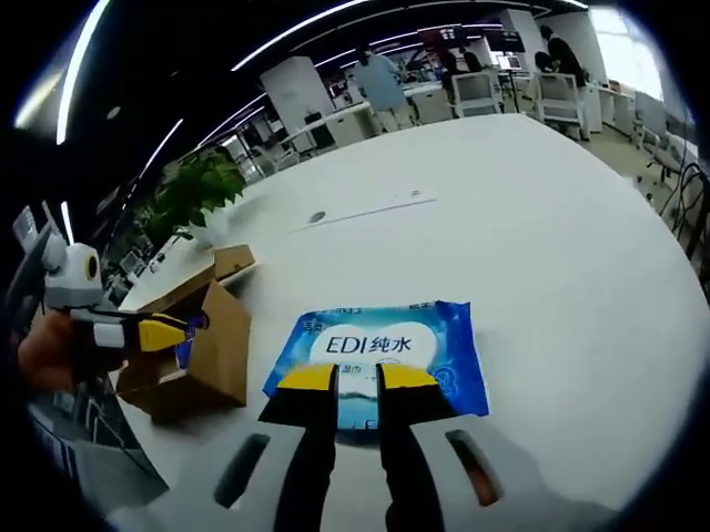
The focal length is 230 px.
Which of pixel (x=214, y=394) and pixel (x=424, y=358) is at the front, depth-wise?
Pixel (x=424, y=358).
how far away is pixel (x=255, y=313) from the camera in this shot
About 340 mm.
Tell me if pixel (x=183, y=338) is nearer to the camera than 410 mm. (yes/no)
Yes.
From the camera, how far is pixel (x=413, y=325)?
About 188 mm.
